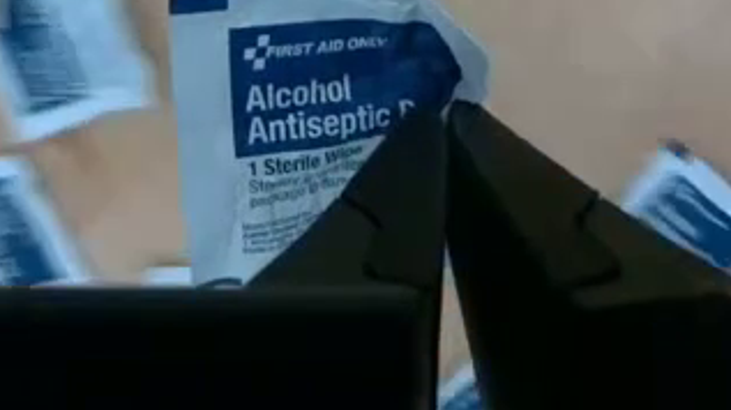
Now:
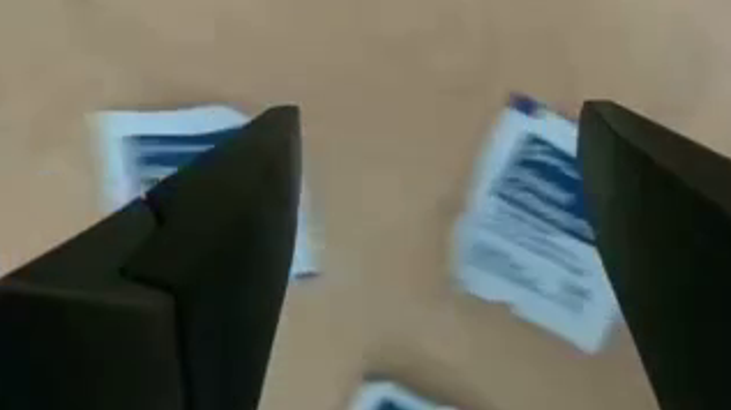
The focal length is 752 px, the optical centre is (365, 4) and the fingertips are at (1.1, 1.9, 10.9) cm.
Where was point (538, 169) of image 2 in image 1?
[677, 204]
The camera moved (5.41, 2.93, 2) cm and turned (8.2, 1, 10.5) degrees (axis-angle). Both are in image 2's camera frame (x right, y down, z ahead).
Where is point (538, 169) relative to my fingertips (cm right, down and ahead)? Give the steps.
In image 1: (677, 204)
Lens distortion: small
With the camera's turn undone = (677, 204) rotated by (-8.2, -1, -10.5) degrees = (717, 259)
Disparity in x = 717 - 538 = 179 px
Pixels from centre = 717 - 365 = 352 px
Depth = (focal length * move right - pixels from centre * move ahead) / disparity = (752 * 5.41 - 352 * 2) / 179 = (4068.32 - 704) / 179 = 3364.32 / 179 = 18.8 cm
Right of the camera = (x - centre x) * depth / focal length = (538 - 365) * 18.8 / 752 = 4.3 cm
Down from the camera = (y - centre y) * depth / focal length = (169 - 4) * 18.8 / 752 = 4.1 cm
Offset = (right, down, depth) - fingertips = (4.3, 4.1, 18.8) - (1.1, 1.9, 10.9) = (3.2, 2.2, 7.9) cm
Would closing now pinch that exact spot? no
